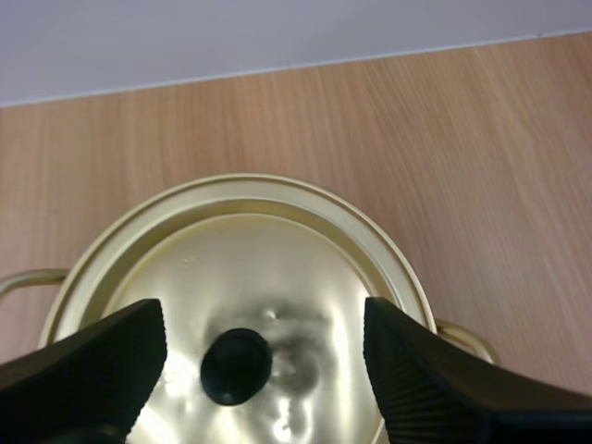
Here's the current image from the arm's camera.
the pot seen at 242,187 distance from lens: 178 millimetres
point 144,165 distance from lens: 280 millimetres
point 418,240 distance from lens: 257 millimetres
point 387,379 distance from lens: 92 millimetres
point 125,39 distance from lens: 244 millimetres
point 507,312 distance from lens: 243 millimetres
